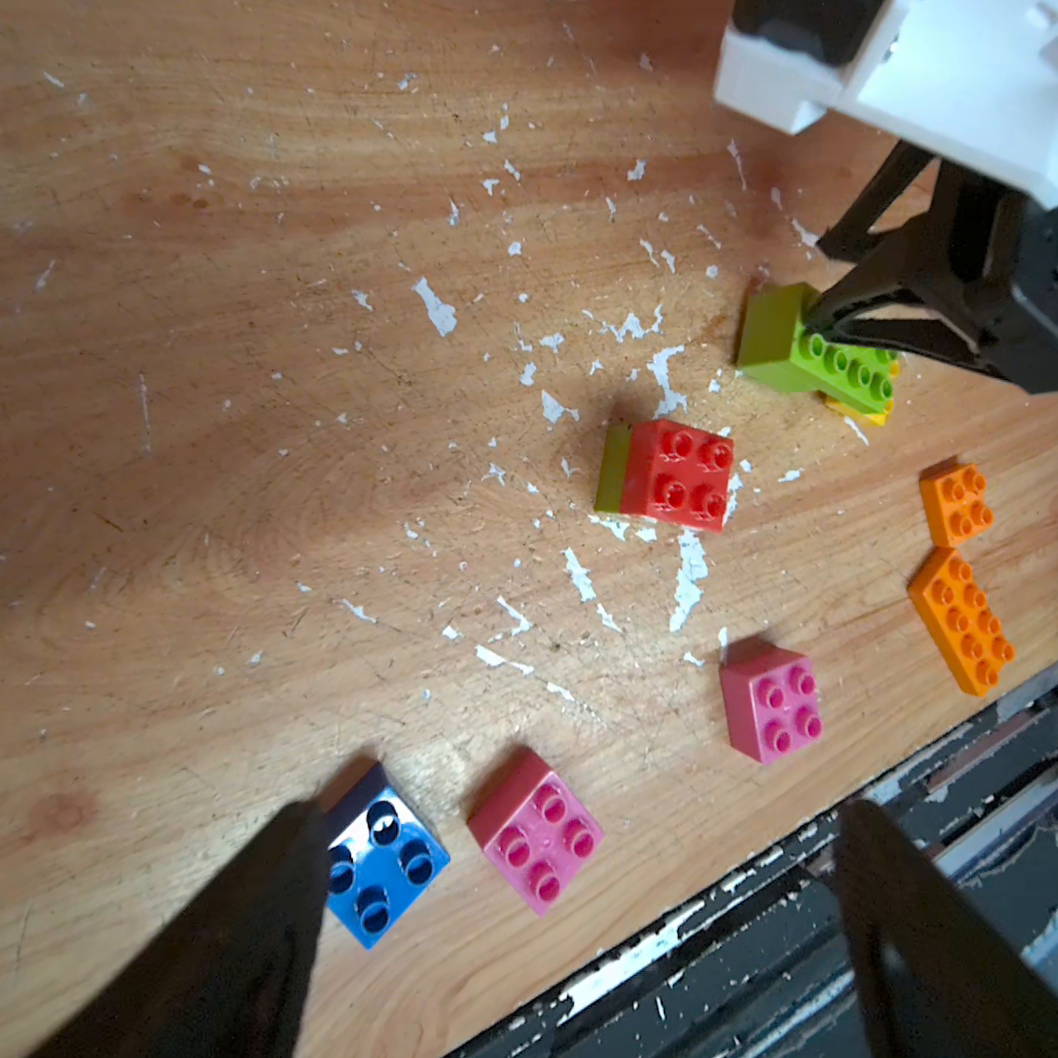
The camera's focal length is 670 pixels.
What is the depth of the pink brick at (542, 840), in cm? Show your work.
Physical size ≈ 3.7 cm
Edge pixels: (497, 789), (575, 876)
Apparent size = √((575 - 497)² + (876 - 789)²) = 117 px
Distance = focal length · physical size / apparent size = 670 · 3.7 / 117 = 21.2 cm
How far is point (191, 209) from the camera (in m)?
0.206
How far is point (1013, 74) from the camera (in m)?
0.165
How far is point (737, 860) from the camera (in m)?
0.274
